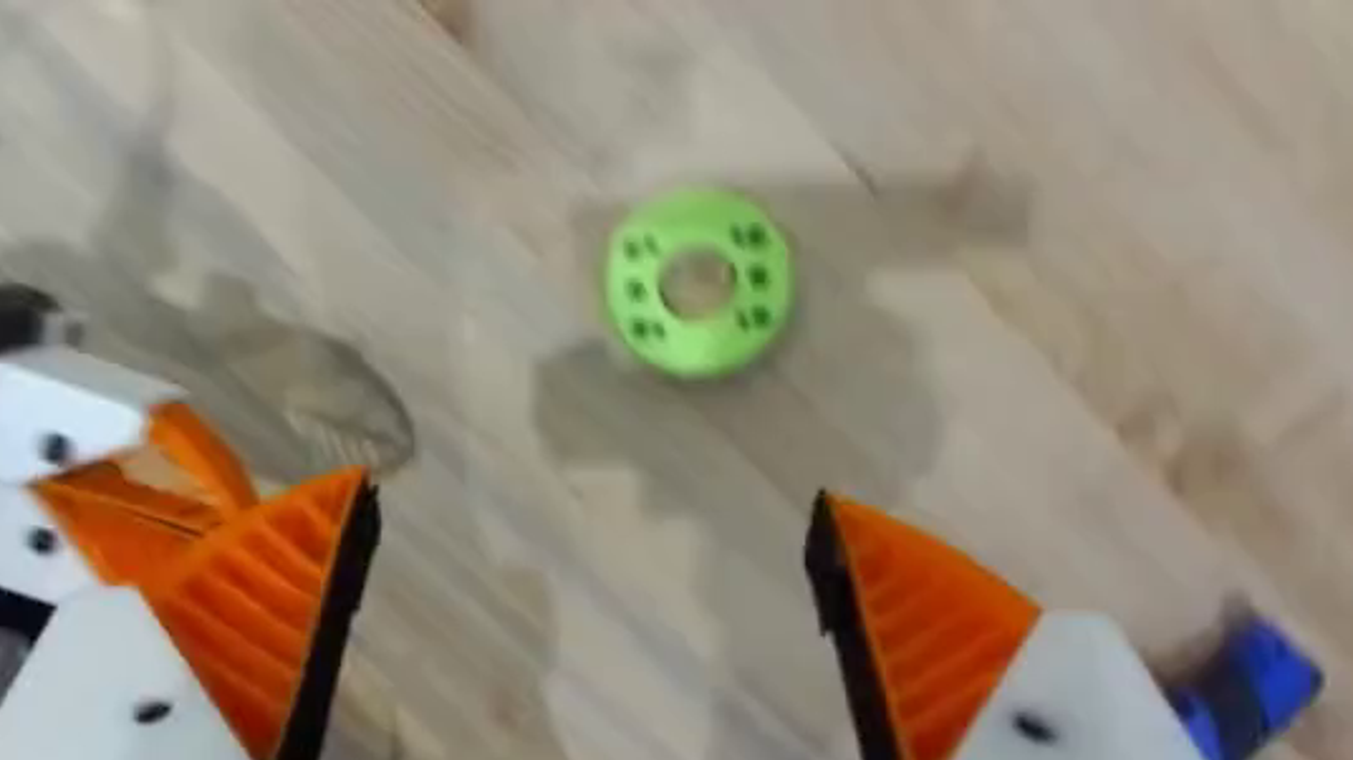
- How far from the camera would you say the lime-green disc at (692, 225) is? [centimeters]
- Roughly 42.9 cm
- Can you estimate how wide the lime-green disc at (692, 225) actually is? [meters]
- Roughly 0.087 m
